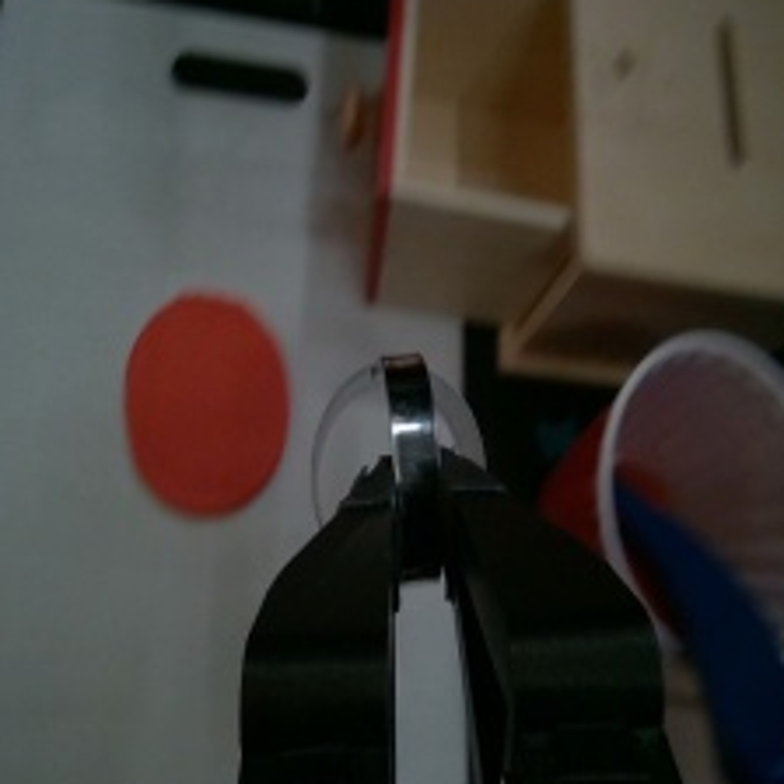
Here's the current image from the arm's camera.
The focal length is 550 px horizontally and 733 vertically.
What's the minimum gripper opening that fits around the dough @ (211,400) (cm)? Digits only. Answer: 9.0
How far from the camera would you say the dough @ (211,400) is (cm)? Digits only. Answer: 30.7
